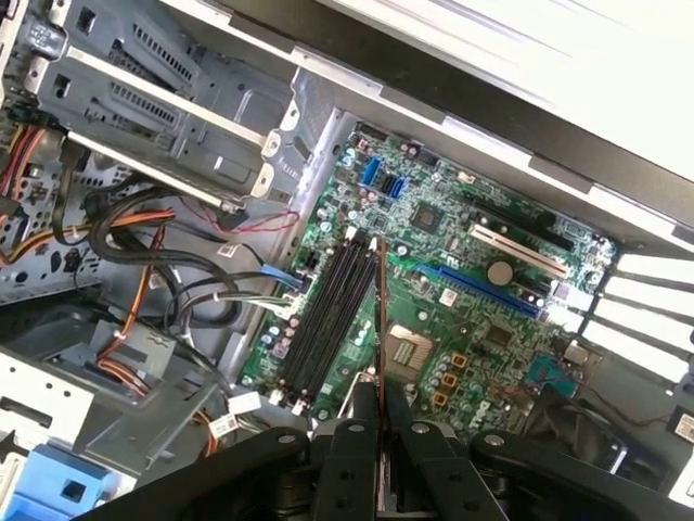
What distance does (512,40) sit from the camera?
35.7cm

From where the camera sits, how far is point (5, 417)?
8.72 inches

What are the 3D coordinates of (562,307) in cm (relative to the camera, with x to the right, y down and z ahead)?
(18.2, 3.6, 36.2)

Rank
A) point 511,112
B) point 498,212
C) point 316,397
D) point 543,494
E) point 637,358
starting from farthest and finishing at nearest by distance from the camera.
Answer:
point 316,397 > point 498,212 > point 637,358 > point 511,112 > point 543,494

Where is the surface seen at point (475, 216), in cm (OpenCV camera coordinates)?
(10.5, -4.0, 35.3)

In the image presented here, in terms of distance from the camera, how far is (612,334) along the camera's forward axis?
0.325 metres

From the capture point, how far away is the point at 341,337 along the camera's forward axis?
36.0 centimetres

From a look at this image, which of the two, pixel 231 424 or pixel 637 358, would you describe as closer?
pixel 637 358

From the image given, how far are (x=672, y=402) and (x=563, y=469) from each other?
0.689 feet

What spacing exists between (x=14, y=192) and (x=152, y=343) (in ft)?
0.474

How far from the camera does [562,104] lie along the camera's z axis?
0.360m

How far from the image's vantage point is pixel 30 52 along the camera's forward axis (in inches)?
8.18

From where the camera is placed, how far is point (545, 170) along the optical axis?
19.9cm

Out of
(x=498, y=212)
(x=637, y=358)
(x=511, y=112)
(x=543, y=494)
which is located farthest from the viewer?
(x=498, y=212)

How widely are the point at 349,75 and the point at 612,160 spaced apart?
12.6 centimetres

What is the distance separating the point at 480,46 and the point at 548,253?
0.600 feet

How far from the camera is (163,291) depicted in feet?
1.214

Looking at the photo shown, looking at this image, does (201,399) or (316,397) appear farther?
(316,397)

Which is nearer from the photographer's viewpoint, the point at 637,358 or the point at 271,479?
the point at 271,479

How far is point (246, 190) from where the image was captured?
363mm

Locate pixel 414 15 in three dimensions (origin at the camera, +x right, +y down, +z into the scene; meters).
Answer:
(0.057, -0.210, 0.358)

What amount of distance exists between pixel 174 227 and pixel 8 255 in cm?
12.3
